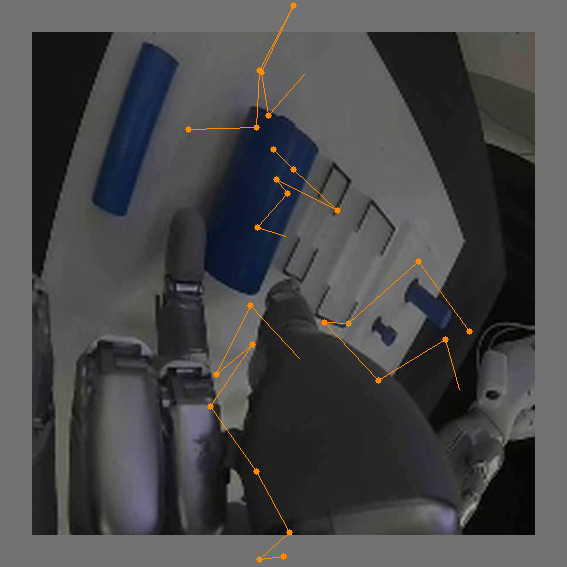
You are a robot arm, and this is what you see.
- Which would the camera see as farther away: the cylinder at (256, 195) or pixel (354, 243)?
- It would be pixel (354, 243).
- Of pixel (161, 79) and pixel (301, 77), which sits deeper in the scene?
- I'd go with pixel (301, 77).
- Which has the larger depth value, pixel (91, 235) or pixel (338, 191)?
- Pixel (338, 191), I'd say.
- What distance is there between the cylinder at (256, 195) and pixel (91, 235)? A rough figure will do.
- Just about 3 inches.
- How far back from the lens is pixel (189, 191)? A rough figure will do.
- The depth is 5 inches.
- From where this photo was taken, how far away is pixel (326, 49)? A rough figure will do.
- I'd estimate 6 inches.
